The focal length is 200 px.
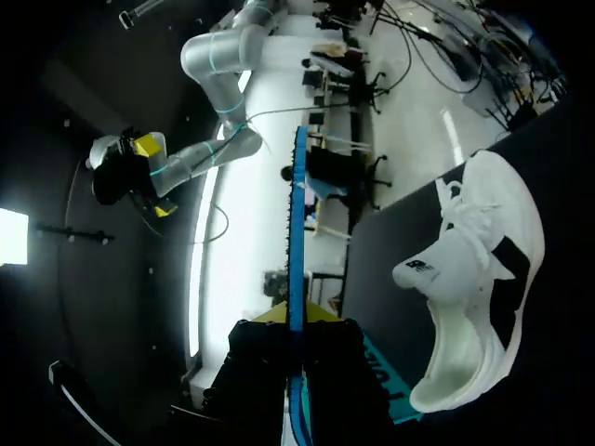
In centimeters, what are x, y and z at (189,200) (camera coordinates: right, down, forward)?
(-184.0, -47.1, 294.0)

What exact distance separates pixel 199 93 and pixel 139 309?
4.125 metres

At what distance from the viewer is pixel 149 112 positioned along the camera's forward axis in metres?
1.846

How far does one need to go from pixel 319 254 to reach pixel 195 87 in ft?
13.101

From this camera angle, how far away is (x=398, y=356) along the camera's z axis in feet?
1.041

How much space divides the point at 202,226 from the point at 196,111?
236.8 cm

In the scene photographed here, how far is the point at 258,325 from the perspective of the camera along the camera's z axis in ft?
0.271

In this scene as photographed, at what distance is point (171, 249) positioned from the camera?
2.910 m

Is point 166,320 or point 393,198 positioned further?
point 166,320

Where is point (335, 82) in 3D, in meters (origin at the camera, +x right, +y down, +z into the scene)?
(0.716, -2.816, 2.978)

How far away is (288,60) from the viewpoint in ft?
11.457

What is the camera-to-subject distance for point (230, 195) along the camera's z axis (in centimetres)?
325.4

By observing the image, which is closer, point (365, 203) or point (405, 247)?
point (405, 247)

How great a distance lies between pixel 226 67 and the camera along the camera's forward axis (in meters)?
0.307

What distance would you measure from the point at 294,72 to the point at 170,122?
301.2 centimetres

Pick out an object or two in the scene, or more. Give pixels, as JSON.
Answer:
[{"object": "insole", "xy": [299, 224]}]

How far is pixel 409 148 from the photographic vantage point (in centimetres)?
161.8

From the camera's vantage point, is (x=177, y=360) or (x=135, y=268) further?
(x=177, y=360)
